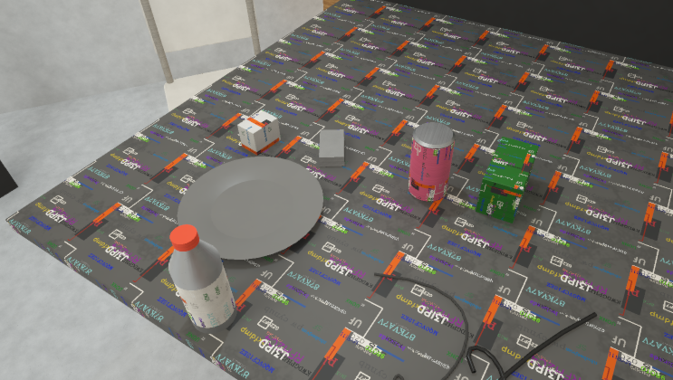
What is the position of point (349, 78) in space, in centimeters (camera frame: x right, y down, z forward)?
(2.9, -25.5, 111.3)

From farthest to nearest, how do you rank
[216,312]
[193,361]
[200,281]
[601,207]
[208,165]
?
[193,361]
[208,165]
[601,207]
[216,312]
[200,281]

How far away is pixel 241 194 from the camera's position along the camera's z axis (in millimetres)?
843

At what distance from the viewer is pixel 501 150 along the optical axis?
791 millimetres

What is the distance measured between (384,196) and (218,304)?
33.8 cm

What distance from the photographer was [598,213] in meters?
0.783

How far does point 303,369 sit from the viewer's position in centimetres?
61.4

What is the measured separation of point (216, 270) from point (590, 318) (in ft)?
1.613

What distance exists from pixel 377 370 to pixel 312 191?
32.8cm

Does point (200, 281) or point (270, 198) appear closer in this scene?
point (200, 281)

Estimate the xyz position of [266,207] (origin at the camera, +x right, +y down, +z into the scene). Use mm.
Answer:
(-116, 29, 818)

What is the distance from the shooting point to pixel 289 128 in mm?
982

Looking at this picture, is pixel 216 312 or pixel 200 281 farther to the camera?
pixel 216 312

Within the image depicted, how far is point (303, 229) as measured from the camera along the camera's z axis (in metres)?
0.766

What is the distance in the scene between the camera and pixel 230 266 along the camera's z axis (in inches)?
29.03

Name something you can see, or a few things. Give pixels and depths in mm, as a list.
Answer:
- plate (253, 206): 821 mm
- block (331, 147): 896 mm
- can (430, 161): 752 mm

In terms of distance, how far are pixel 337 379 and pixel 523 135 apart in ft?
1.968

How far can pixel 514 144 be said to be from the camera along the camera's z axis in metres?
0.801
